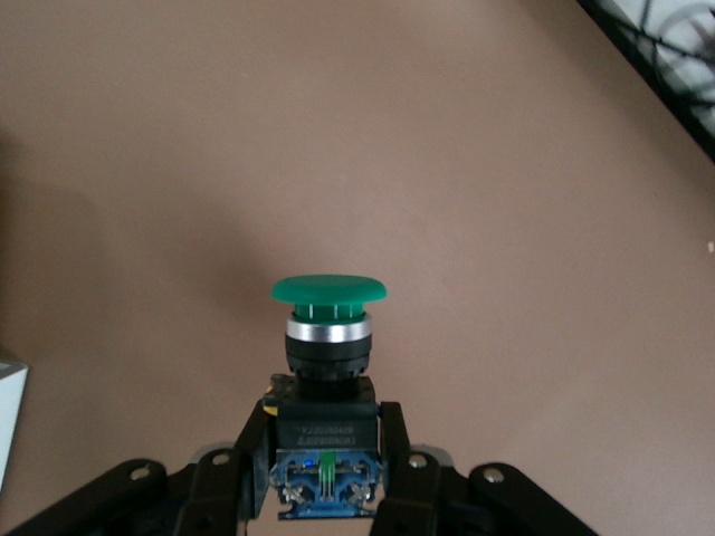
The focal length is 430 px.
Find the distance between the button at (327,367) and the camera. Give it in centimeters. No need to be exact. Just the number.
14

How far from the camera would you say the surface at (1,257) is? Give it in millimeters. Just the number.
387

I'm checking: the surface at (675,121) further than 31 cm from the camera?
yes

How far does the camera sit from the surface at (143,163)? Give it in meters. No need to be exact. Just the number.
0.39

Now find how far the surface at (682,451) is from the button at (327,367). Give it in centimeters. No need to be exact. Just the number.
50

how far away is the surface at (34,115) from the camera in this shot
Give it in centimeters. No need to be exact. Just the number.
38

